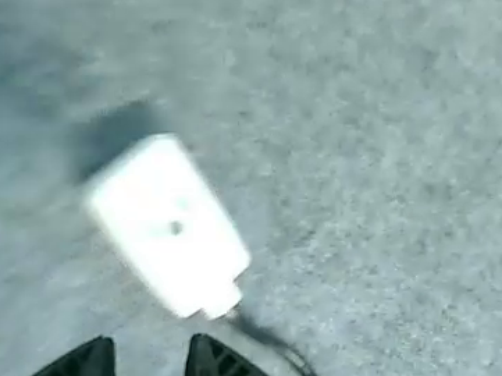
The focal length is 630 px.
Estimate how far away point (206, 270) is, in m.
0.216
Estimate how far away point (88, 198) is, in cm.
20.7
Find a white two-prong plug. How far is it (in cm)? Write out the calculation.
Location: (153, 204)
Edges: (119, 156), (230, 309)
Size in pixels = √((230 − 119)² + (309 − 156)²) = 189 px
Physical size ≈ 6.6 cm
Distance = focal length × physical size / size in pixels = 630 × 6.6 / 189 = 22.0 cm
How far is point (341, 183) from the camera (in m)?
0.236
